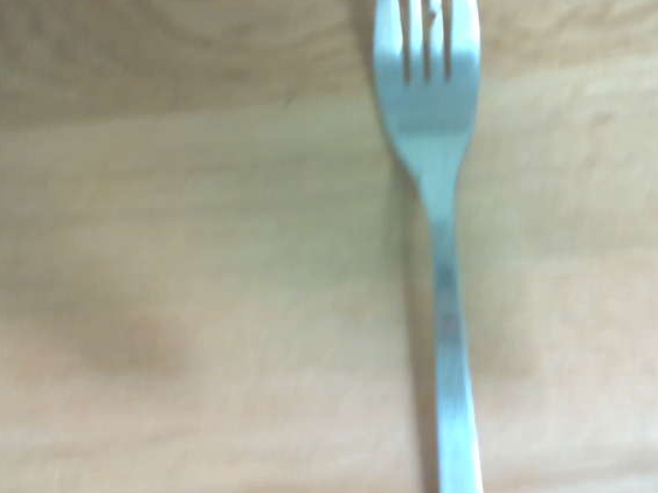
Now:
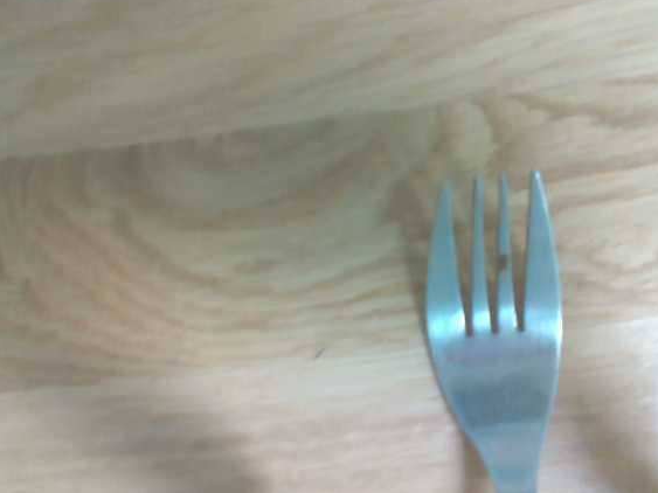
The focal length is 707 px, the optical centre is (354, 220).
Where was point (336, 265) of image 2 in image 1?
[304, 30]
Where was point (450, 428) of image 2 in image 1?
[389, 161]
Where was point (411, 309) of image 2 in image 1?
[362, 67]
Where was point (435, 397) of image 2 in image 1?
[378, 137]
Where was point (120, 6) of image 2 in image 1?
out of view
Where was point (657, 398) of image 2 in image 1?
[554, 138]
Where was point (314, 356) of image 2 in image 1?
[286, 103]
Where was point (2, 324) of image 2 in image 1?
[39, 71]
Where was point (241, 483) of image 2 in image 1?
[225, 200]
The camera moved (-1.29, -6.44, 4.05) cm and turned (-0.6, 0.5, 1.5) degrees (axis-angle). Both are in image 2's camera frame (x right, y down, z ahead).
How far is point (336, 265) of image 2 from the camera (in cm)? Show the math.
In image 1: (304, 30)
Lens distortion: small
Without the rotation = (304, 30) rotated by (0.6, -0.5, -1.5) degrees = (293, 23)
Parallax in y = 23 - 265 = -242 px
Pixels from centre = 23 - 220 = -197 px
Depth = (focal length × move down - pixels from centre × move ahead) / parallax = (707 × (-6.44) - (-197) × 4.05) / (-242) = (-4553.08 - (-797.85)) / (-242) = -3755.23 / (-242) = 15.5 cm
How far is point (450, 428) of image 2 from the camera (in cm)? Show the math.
In image 1: (389, 161)
Lens distortion: small
Without the rotation = (389, 161) rotated by (0.6, -0.5, -1.5) degrees = (381, 153)
Parallax in y = 153 - 428 = -275 px
Pixels from centre = 153 - 220 = -67 px
Depth = (focal length × move down - pixels from centre × move ahead) / parallax = (707 × (-6.44) - (-67) × 4.05) / (-275) = (-4553.08 - (-271.35)) / (-275) = -4281.73 / (-275) = 15.6 cm
